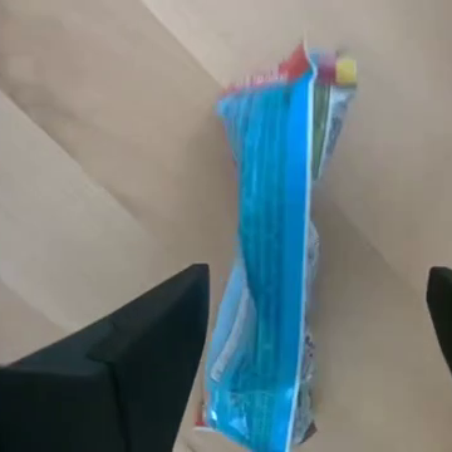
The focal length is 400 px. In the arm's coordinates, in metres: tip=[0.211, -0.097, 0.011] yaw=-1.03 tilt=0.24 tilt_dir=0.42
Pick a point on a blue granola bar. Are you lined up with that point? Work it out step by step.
Blue granola bar: at (263, 251)
Spot straight below the gripper: (311, 269)
Offset right in the picture ≈ -0.016 m
Offset up in the picture ≈ 0.012 m
Picture right, in the arm's axes = (cos(yaw), sin(yaw)) = (cos(-1.03), sin(-1.03)) = (0.515, -0.857)
Picture up, in the arm's axes = (-sin(yaw), cos(yaw)) = (0.857, 0.515)
Move = offset right × picture right + offset up × picture up = -0.016 × (0.515, -0.857) + 0.012 × (0.857, 0.515) = (0.002, 0.020) m
Goal = tip + move = (0.211, -0.097) + (0.002, 0.020) = (0.213, -0.077) m
Length of the move = √(0.002² + 0.020²) = 0.02010 m
Lined up (within 0.02 m)? 0.02010 ≥ 0.02, so no
